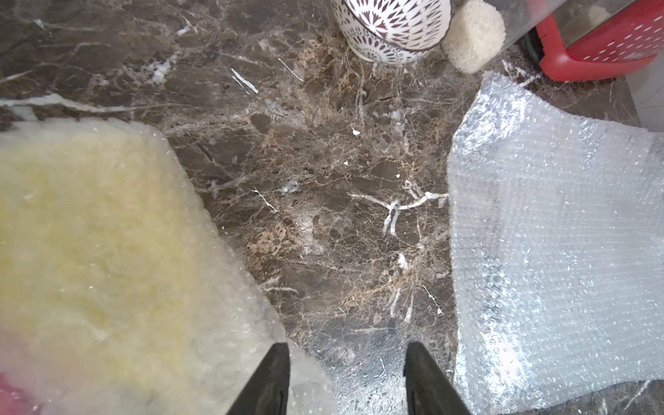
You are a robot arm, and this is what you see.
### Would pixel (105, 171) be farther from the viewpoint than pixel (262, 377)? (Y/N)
Y

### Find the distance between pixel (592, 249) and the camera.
323 mm

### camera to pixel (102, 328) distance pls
108 mm

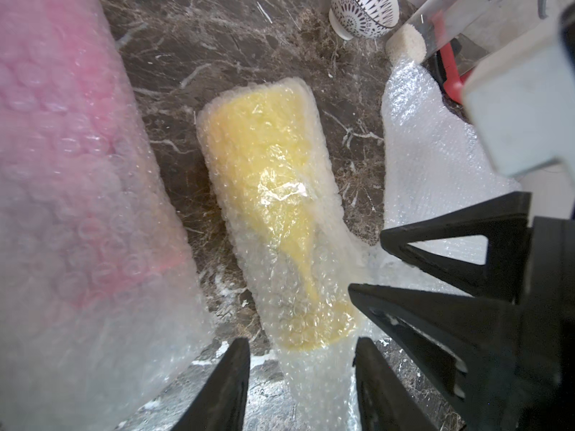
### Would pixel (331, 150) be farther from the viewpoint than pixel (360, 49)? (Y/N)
N

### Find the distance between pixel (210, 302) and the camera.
201 mm

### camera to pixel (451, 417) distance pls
309 mm

